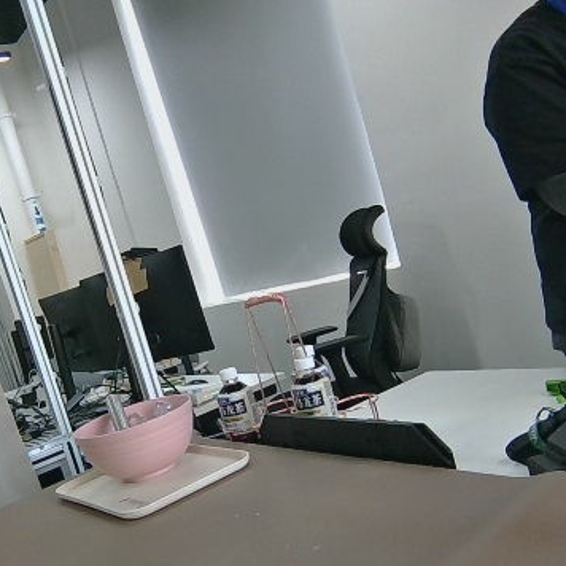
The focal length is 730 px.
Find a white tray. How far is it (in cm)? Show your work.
Position in the image: (205, 465)
Edge pixels: (79, 503), (246, 459)
Size in pixels = sqrt((246 - 79)^2 + (503 - 459)^2) = 173 px
Actual size: about 25.9 cm
Depth = focal length * actual size / size in pixels = 730 * 25.9 / 173 = 109.3 cm
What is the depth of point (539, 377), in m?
1.45
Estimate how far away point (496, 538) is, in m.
0.64
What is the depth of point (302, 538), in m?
0.76
